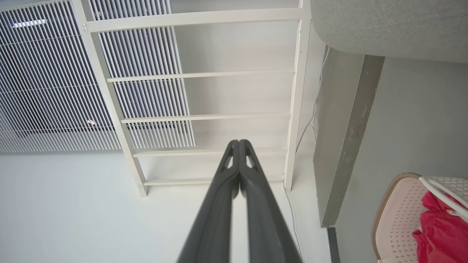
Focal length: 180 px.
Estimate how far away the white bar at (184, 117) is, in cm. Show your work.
Physical size ~ 80.0 cm
Edges: (120, 120), (290, 113)
Size in the image = sqrt((290 - 120)**2 + (120 - 113)**2) = 170 px
Distance = focal length * physical size / size in the image = 180 * 80.0 / 170 = 84.7 cm
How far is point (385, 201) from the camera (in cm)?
42.1
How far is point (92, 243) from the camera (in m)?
0.931
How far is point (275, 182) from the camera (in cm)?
101.5
